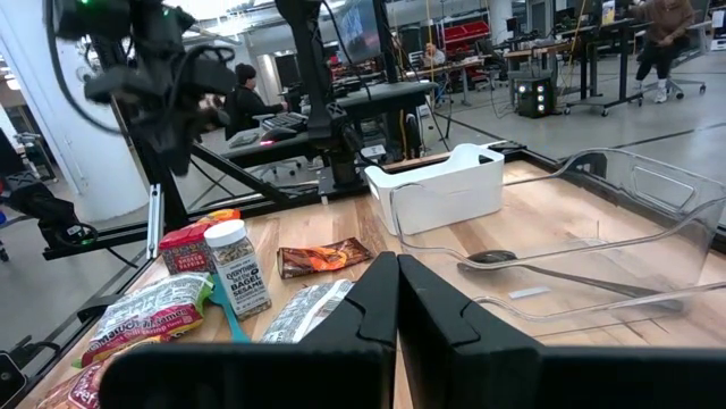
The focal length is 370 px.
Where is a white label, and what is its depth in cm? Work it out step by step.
Position in the image: (241, 273)
Endpoints: (226, 291), (261, 278)
Size in pixels = √((261 − 226)² + (291 − 278)²) = 37 px
Real size ≈ 4.1 cm
Distance = focal length × real size ÷ size in pixels = 370 × 4.1 ÷ 37 = 41.0 cm
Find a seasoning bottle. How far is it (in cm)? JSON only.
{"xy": [225, 236], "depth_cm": 39.6}
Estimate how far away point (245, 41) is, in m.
3.840
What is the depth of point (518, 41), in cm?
435.6
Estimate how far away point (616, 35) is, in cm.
362.6
